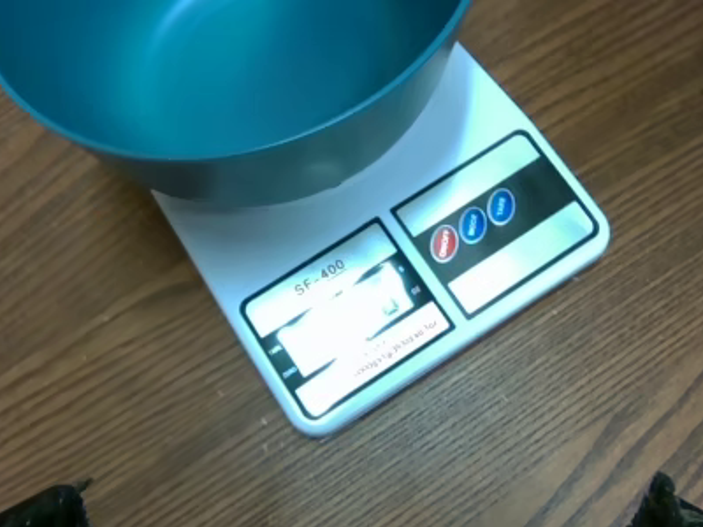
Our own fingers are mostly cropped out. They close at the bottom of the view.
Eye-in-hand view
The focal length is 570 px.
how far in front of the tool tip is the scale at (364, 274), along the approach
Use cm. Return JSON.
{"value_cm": 14.4}
